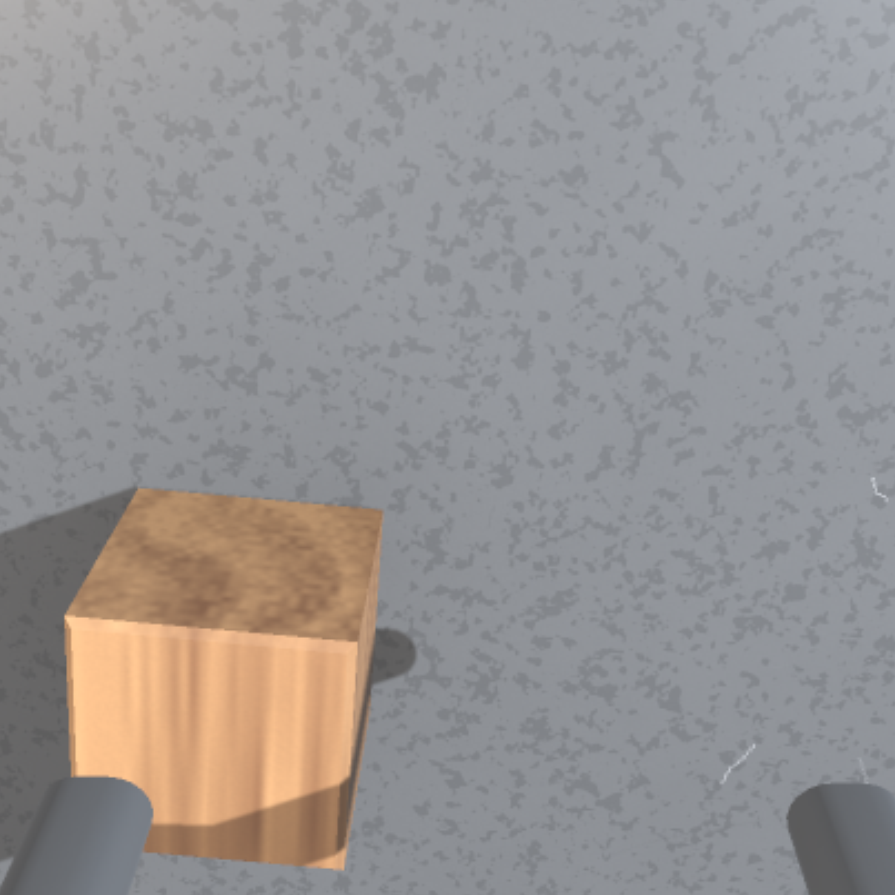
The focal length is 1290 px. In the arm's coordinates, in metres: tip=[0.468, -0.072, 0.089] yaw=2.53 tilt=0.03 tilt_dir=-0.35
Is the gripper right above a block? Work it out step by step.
Block: pixel (229, 671)
Where the gripper would land: (482, 522)
Gap right in the picture ≈ -0.036 m
Gap up in the picture ≈ -0.002 m
Picture right, in the arm's axes = (cos(yaw), sin(yaw)) = (cos(2.53), sin(2.53)) = (-0.819, 0.574)
Picture up, in the arm's axes = (-sin(yaw), cos(yaw)) = (-0.574, -0.819)
Move = gap right × picture right + gap up × picture up = -0.036 × (-0.819, 0.574) + (-0.002) × (-0.574, -0.819) = (0.031, -0.019) m
Goal = tip + move = (0.468, -0.072) + (0.031, -0.019) = (0.499, -0.091) m
Length of the move = √(0.031² + (-0.019)²) = 0.036 m
Lined up (within 0.02 m)? 0.036 ≥ 0.02, so no
